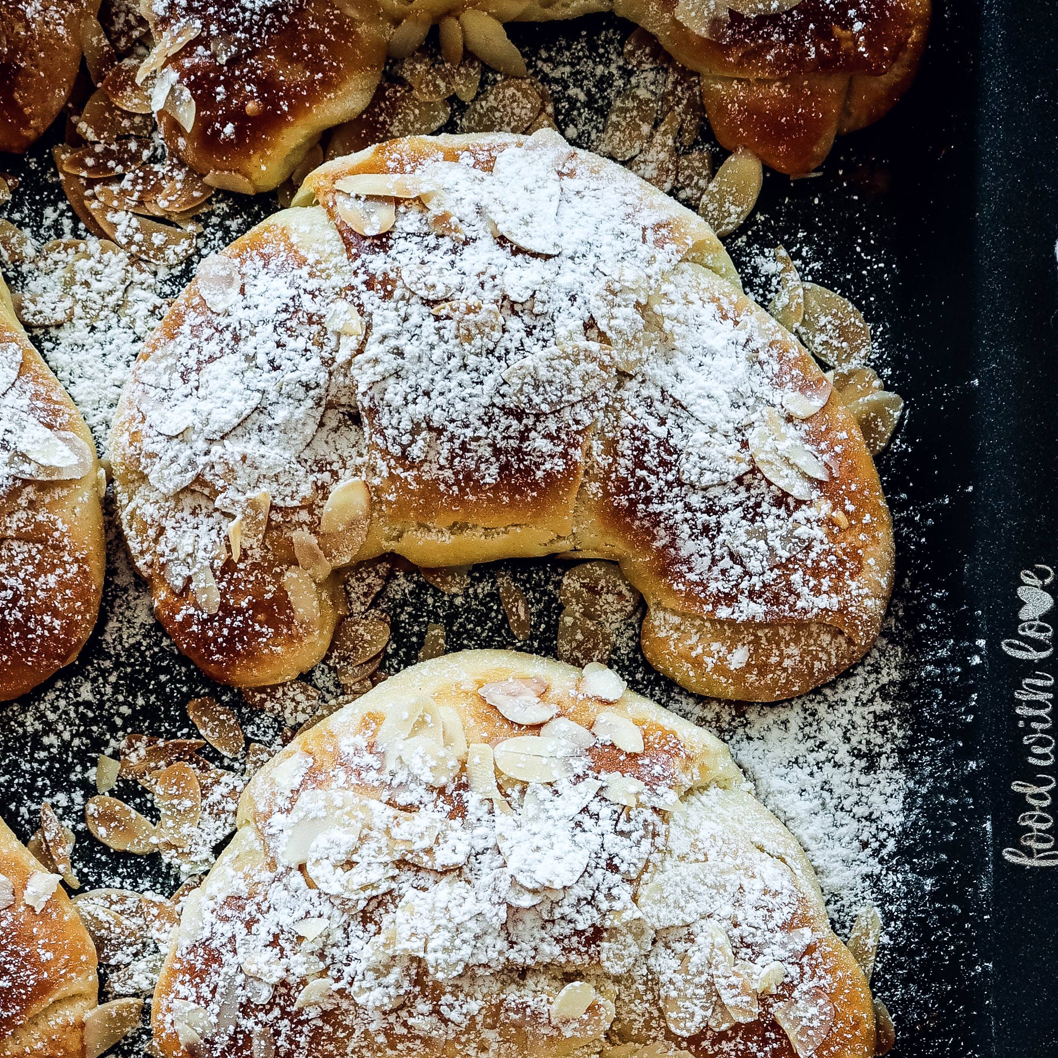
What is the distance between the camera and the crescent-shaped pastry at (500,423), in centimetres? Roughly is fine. Maybe 49 cm.
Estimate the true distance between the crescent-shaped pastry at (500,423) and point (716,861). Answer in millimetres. Best guess: 81 mm.
